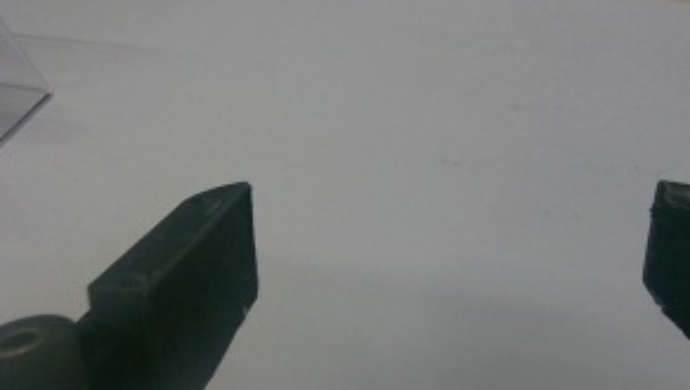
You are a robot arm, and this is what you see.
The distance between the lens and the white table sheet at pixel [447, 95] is 10 inches.
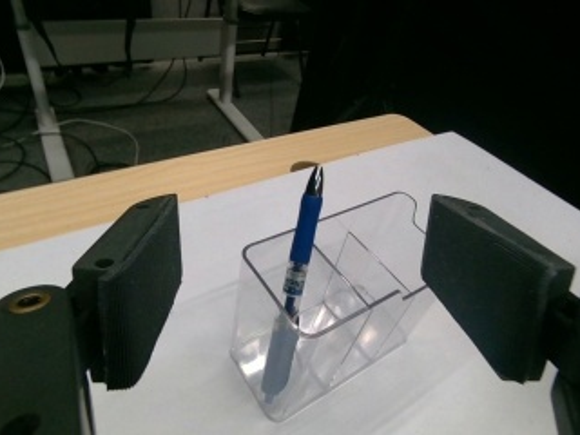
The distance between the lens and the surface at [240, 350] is 10 inches.
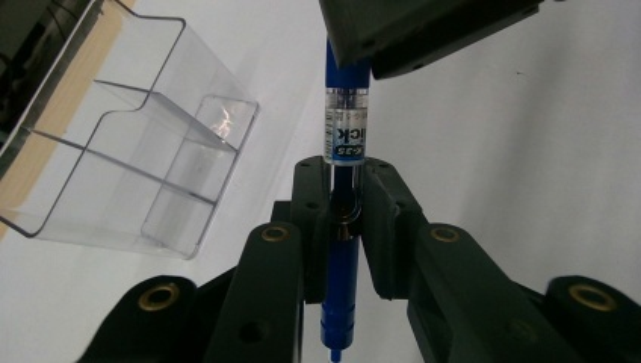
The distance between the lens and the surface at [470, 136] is 8 inches.
